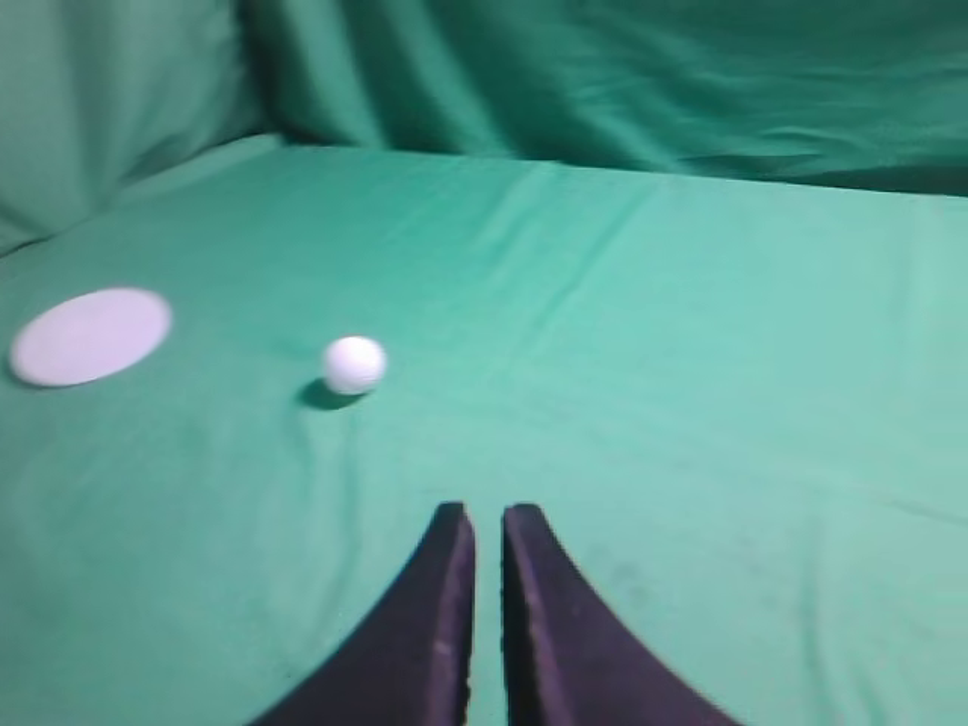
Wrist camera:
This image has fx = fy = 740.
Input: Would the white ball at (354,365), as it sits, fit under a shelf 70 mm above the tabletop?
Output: yes
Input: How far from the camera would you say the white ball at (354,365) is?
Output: The camera is 500 mm from the white ball at (354,365).
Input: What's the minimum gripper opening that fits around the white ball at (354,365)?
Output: Probably around 43 mm.
